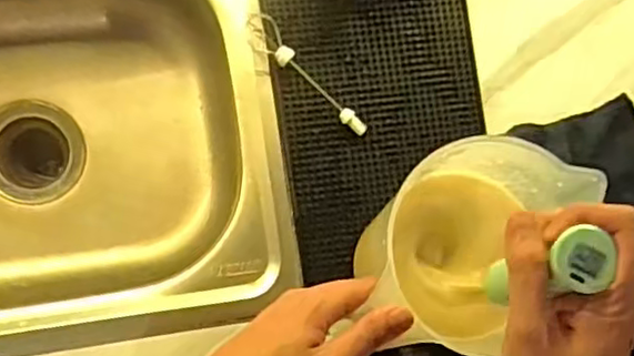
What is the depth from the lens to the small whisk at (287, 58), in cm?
65.2
